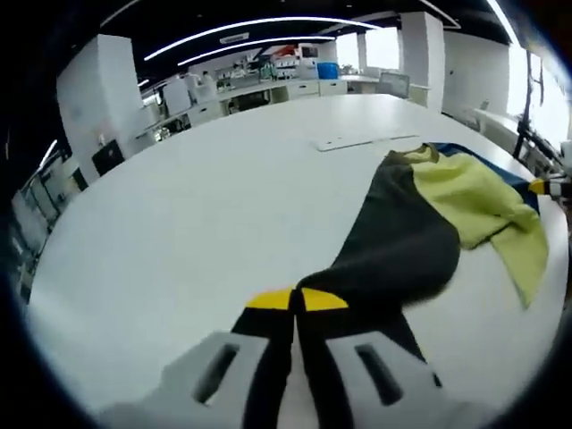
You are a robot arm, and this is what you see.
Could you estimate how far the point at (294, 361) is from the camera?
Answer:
11.1 centimeters
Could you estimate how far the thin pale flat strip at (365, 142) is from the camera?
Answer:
37.1 centimeters
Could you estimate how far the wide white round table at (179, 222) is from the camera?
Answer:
25.2 centimeters
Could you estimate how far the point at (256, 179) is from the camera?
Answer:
30.8 centimeters
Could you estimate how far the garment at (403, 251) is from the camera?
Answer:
14.7 centimeters
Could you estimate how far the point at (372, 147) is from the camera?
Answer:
35.0 centimeters
